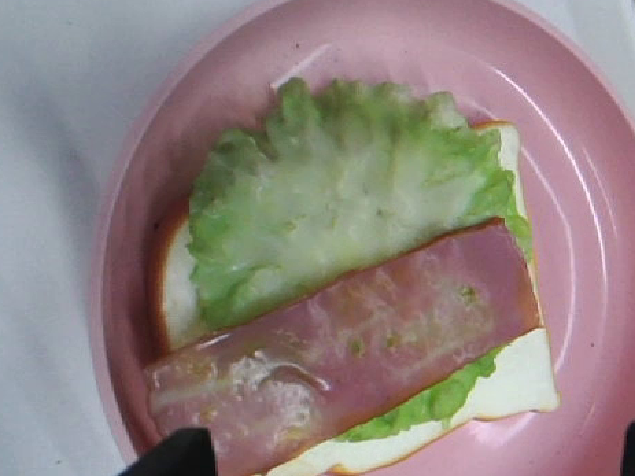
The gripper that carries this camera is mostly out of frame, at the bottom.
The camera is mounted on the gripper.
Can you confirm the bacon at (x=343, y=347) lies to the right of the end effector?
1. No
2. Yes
1
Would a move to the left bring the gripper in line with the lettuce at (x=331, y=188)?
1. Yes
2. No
1
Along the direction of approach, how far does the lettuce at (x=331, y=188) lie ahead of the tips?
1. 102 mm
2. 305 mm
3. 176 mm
1
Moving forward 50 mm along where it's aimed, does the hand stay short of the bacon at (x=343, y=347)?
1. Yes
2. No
1
